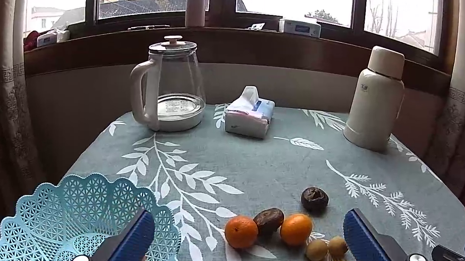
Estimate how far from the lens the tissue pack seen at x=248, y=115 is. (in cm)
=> About 50.7 cm.
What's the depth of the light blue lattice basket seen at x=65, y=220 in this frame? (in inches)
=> About 9.0 in.
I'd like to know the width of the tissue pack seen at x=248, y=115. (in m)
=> About 0.099 m.
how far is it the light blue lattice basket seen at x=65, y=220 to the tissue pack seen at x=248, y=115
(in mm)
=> About 402 mm.
